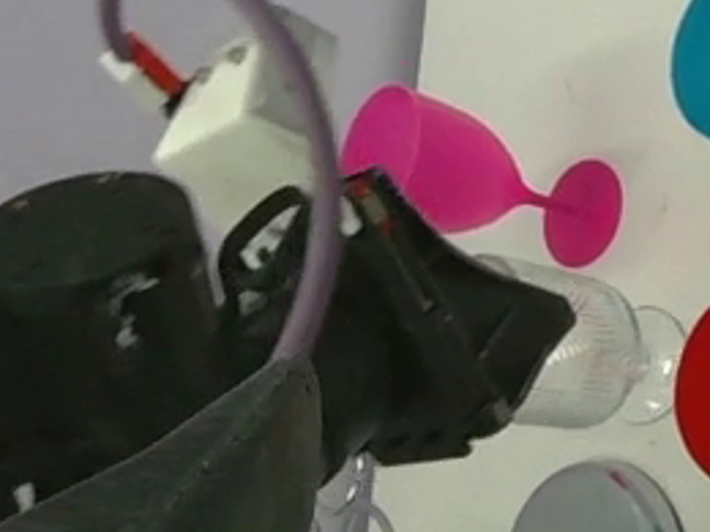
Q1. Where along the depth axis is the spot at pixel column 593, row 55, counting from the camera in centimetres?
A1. approximately 80.9cm

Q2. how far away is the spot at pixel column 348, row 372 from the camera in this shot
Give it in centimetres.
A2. approximately 37.1cm

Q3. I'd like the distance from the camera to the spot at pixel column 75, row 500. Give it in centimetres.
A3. approximately 10.0cm

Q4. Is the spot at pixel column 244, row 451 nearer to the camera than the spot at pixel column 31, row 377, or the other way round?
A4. the spot at pixel column 244, row 451

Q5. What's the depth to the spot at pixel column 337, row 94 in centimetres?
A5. approximately 96.9cm

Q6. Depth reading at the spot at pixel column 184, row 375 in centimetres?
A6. approximately 31.0cm

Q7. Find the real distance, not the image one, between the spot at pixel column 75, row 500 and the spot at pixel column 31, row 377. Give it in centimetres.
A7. approximately 20.8cm

